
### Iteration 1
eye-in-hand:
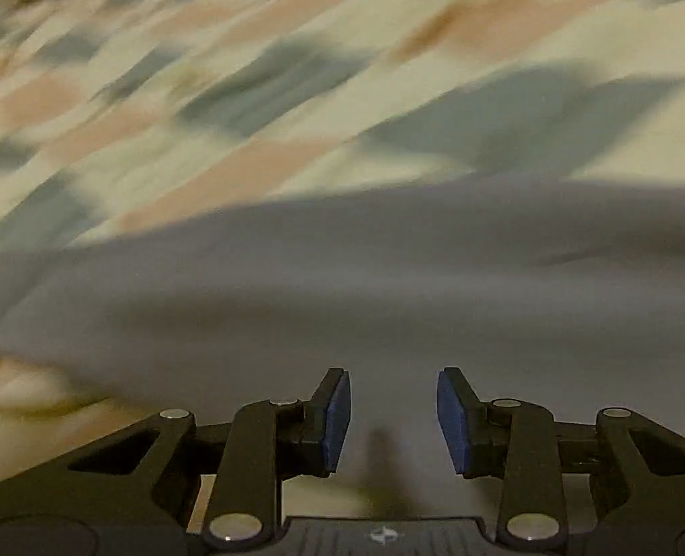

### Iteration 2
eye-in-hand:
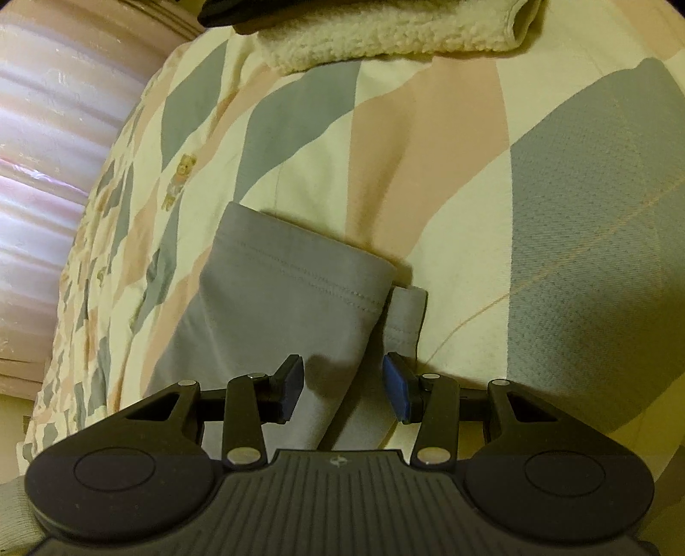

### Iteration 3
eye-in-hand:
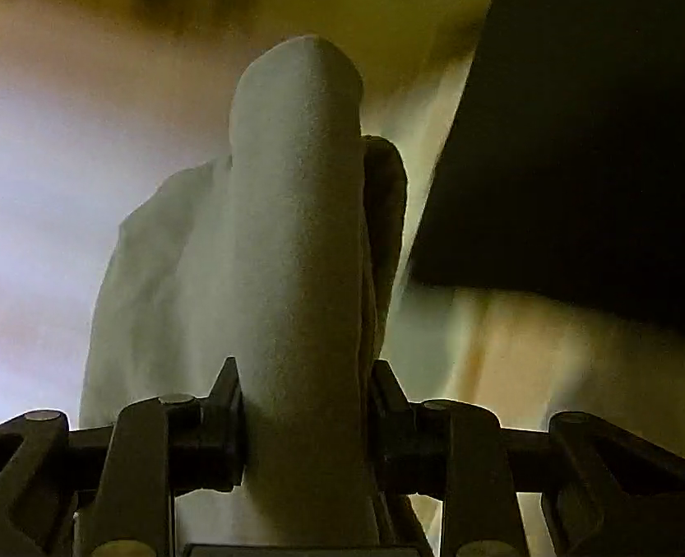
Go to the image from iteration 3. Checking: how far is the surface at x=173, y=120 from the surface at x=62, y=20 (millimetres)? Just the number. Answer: 512
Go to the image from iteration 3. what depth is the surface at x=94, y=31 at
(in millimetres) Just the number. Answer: 1745
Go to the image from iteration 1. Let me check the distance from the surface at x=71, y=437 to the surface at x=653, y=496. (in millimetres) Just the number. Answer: 321
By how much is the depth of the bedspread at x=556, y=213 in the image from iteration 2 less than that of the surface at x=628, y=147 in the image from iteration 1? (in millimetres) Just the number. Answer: 146
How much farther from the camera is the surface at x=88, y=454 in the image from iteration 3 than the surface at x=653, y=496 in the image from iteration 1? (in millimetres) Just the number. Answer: 28
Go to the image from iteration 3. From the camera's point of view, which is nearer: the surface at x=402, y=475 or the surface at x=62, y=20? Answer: surface at x=402, y=475
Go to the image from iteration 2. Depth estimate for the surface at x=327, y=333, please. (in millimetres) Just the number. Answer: 151
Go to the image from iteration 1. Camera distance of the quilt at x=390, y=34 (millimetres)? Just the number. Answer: 394
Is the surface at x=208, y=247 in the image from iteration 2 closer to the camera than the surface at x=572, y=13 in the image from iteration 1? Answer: yes
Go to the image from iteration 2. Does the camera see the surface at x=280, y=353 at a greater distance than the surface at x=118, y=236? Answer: no
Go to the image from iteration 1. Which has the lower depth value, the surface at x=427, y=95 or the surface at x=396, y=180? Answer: surface at x=396, y=180
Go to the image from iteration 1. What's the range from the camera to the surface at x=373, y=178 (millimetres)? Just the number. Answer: 289
